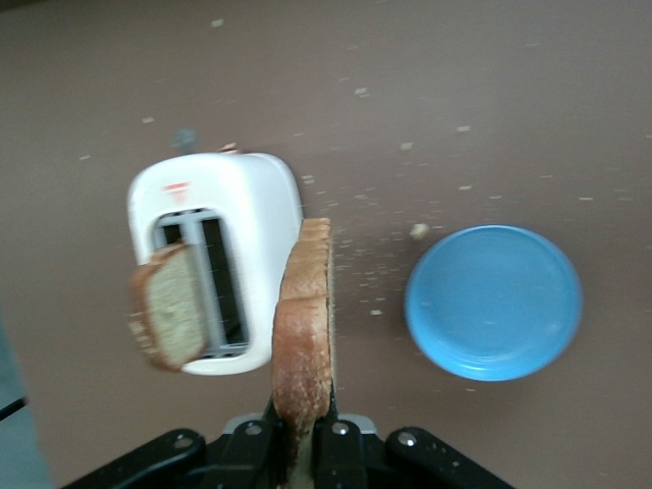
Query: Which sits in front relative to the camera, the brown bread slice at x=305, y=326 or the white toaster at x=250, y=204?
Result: brown bread slice
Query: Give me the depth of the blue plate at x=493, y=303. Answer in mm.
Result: 492
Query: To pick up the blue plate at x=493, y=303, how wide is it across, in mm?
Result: 205
